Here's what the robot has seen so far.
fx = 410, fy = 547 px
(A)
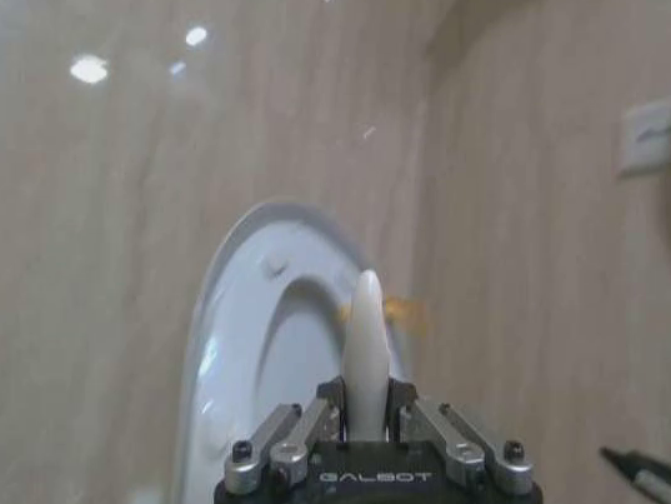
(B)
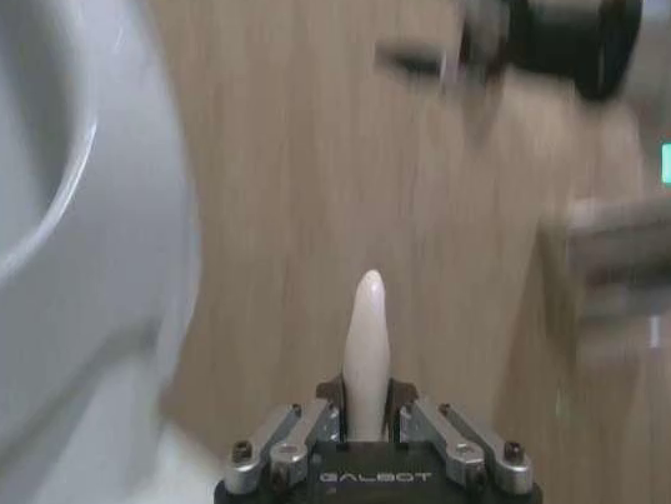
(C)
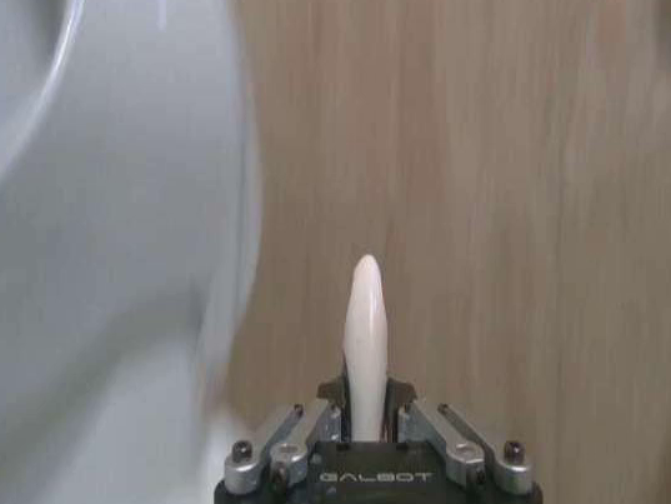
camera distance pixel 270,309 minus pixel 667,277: 186 millimeters
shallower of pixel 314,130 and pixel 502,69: pixel 502,69
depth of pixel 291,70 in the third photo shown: 518 millimeters
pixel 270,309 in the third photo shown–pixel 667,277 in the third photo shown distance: 434 millimeters
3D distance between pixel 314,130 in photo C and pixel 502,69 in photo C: 221 millimeters
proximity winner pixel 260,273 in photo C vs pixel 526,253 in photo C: pixel 526,253 in photo C
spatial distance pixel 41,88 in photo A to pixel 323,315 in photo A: 540 millimeters
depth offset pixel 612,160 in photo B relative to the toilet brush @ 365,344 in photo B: 322 millimeters
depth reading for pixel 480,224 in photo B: 535 millimeters
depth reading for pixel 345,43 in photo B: 573 millimeters
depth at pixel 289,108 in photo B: 585 millimeters
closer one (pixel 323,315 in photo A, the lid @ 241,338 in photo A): the lid @ 241,338 in photo A
